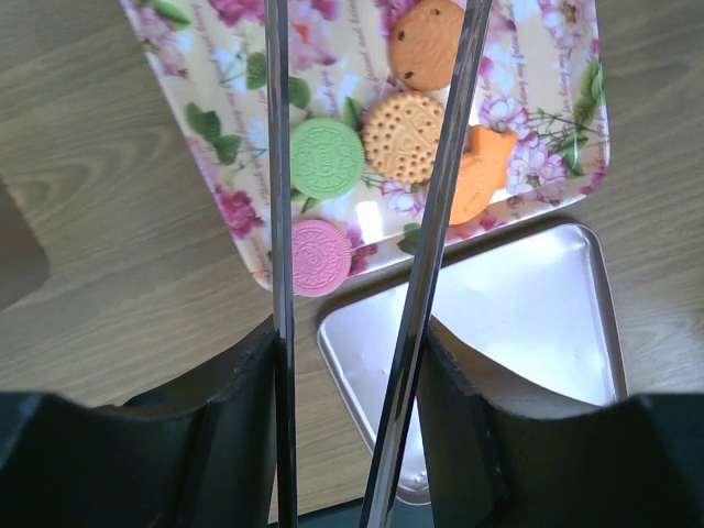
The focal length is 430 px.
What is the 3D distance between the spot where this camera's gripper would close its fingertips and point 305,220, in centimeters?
11.6

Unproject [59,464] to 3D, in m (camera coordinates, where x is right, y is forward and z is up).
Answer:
(-0.027, 0.038, -0.018)

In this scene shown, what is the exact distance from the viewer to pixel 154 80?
22.5 centimetres

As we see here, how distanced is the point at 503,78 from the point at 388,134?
0.069 meters

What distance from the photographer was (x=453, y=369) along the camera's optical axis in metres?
0.092

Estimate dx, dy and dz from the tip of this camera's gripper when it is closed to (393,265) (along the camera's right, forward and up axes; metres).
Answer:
(0.025, 0.120, 0.019)

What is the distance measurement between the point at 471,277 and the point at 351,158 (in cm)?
10.8

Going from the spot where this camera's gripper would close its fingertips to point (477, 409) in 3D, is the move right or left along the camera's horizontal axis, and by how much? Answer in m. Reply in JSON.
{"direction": "right", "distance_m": 0.022}

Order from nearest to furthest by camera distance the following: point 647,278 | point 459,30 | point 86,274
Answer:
point 459,30 < point 86,274 < point 647,278

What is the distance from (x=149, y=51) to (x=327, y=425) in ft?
0.850

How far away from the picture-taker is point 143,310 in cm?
27.5

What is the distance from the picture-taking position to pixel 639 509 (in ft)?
0.115

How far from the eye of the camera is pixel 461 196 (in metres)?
0.232

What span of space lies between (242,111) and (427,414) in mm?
185

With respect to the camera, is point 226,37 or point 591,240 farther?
point 591,240

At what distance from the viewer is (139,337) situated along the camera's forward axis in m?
0.281

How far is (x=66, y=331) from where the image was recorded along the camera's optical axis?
0.277 metres

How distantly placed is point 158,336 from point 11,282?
0.279ft

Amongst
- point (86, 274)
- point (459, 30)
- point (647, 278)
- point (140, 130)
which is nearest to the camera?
point (459, 30)

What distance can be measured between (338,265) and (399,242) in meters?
0.040

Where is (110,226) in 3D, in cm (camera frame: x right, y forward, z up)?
(-14.5, 25.3, 2.5)

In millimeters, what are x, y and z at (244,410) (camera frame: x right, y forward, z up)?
(-22, 86, -29)

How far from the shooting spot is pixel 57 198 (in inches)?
9.66

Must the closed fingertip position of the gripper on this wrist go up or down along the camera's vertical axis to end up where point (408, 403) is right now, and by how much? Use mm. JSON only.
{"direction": "down", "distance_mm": 20}

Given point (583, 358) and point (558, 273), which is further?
point (583, 358)

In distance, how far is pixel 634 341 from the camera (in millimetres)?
302

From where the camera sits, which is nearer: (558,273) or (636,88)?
(636,88)
